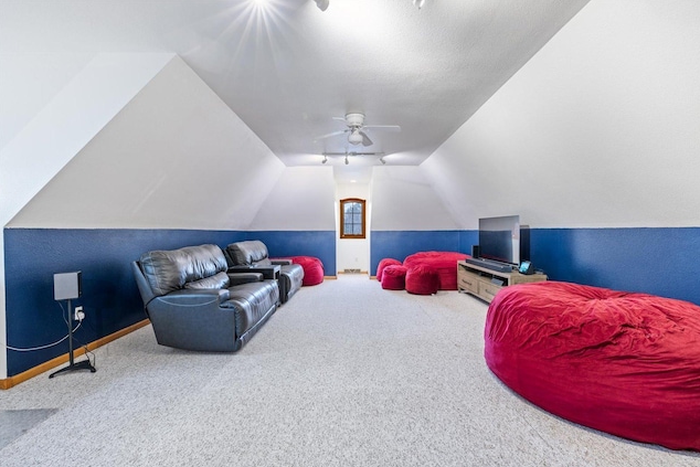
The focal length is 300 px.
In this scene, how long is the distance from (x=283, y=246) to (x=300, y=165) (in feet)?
7.37

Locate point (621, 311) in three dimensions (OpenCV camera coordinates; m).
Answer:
(1.88, 0.54, 2.06)

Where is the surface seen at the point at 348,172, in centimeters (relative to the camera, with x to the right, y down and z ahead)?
(-4, -144, 704)

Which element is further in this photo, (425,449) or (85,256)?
(85,256)

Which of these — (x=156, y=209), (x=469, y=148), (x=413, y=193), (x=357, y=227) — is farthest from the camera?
(x=357, y=227)

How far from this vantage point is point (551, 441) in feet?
5.64

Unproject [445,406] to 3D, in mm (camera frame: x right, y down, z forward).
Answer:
(655, 1191, 2047)

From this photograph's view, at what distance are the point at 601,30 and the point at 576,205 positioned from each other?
2.09 m

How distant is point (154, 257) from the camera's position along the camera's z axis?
306 centimetres

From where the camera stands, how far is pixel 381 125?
13.3 ft

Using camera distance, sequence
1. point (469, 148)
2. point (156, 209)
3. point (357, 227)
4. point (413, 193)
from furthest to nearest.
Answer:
point (357, 227), point (413, 193), point (469, 148), point (156, 209)

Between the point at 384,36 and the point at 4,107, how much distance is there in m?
3.01

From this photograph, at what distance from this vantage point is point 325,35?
2.23 m

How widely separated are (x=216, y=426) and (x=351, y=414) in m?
0.84

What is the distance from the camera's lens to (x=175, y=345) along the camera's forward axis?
297 cm

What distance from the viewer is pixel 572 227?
385cm

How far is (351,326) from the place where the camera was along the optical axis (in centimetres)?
376

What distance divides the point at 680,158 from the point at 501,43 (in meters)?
1.59

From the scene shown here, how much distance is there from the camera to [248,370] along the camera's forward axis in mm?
2586

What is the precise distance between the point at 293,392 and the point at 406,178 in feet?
17.8

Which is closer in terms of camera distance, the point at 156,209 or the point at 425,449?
the point at 425,449

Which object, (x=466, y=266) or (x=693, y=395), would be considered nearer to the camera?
(x=693, y=395)

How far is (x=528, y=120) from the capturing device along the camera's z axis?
313cm
